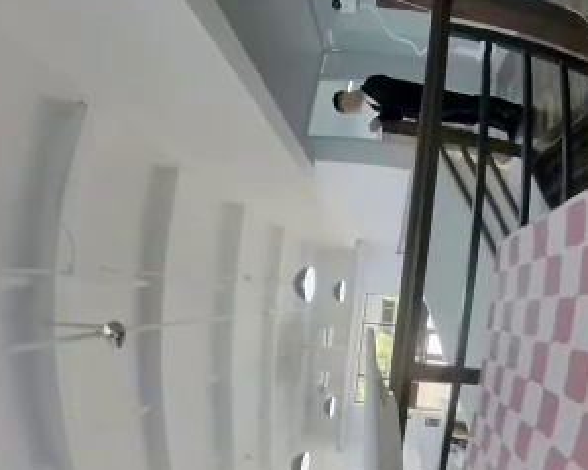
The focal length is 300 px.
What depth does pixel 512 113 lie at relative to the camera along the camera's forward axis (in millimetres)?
2283

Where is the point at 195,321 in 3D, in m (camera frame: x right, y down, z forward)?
(-1.325, 1.063, 3.934)

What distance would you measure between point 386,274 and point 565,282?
5.651 metres

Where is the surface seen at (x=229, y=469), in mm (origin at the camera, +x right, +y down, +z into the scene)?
(-1341, 3647, 4067)

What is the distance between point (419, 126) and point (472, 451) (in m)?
1.136

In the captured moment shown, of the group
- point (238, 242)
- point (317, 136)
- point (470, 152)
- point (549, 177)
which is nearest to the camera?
point (549, 177)

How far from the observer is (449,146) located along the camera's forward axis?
2408mm

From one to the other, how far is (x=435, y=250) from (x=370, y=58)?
131.30 inches

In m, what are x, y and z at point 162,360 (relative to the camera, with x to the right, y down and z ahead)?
(-1.596, 1.339, 3.326)

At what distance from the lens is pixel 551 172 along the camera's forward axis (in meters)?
1.874

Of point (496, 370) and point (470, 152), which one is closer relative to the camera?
point (496, 370)

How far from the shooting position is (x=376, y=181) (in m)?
3.940

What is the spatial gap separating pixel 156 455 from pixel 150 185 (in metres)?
3.097

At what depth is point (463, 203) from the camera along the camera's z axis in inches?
90.63

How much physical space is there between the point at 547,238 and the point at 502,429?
0.468 metres

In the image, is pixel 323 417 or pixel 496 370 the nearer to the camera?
pixel 496 370

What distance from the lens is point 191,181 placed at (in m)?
4.000

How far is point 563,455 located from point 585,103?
2258 mm

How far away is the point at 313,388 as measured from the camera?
5.873m

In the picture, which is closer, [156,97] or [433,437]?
[156,97]

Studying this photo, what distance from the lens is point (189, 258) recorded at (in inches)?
158.03

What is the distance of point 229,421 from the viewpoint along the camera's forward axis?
419.2 centimetres

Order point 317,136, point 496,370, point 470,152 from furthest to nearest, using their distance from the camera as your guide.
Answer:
point 317,136 → point 470,152 → point 496,370
